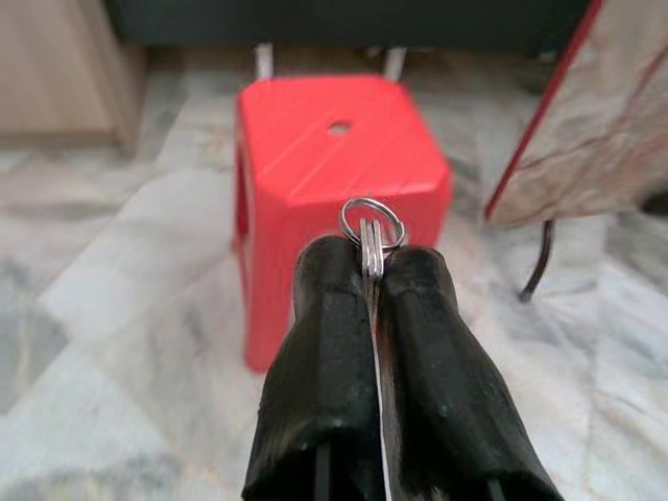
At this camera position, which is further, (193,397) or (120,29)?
(120,29)

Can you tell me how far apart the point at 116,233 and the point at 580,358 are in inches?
43.15

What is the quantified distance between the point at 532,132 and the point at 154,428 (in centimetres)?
81.1

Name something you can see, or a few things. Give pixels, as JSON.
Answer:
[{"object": "silver key ring", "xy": [373, 221]}]

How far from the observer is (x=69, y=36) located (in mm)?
867

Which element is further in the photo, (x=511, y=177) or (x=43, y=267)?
(x=43, y=267)

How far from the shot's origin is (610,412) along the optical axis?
33.97 inches

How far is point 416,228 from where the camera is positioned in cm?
59.1

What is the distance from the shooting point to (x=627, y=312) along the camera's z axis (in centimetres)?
101.2

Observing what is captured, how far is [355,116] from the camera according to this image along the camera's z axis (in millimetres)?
615

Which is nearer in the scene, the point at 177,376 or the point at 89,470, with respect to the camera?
the point at 89,470

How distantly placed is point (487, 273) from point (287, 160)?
68.2 centimetres

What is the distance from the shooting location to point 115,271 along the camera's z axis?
937 mm

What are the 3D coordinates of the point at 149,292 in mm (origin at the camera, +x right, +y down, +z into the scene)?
(-402, 93, 917)

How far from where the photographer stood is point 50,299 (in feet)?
2.909

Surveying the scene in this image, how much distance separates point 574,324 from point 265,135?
0.835 m

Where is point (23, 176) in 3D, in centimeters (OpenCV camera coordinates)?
(-78.9, -18.5, 106.7)

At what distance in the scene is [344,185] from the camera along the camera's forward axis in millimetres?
530
